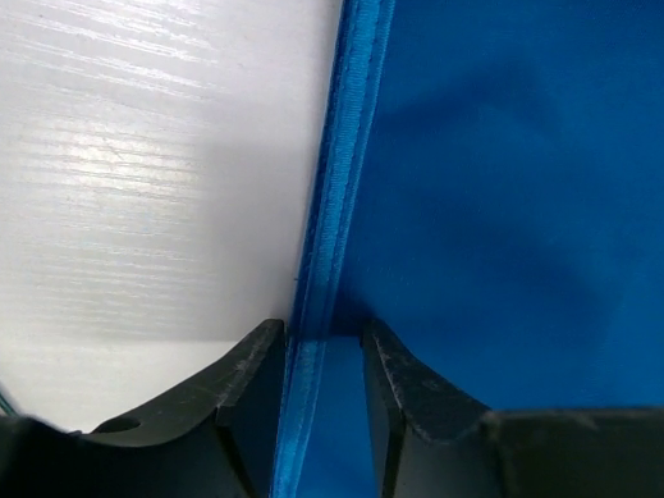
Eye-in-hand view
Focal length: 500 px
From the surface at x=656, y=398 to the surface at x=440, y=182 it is 13 cm.
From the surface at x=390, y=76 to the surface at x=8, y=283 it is 11 cm.
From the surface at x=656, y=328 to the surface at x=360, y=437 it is 11 cm.
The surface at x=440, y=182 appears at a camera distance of 13 cm.
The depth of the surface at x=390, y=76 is 12 cm.
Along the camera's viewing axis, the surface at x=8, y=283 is 14 cm out.
